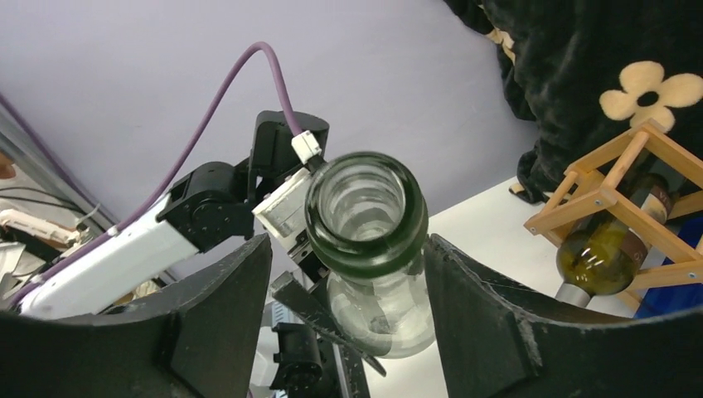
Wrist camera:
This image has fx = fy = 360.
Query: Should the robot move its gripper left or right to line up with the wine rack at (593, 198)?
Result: Right.
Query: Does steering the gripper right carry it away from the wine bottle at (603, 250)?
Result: No.
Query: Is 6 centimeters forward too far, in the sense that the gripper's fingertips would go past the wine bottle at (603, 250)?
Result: No.
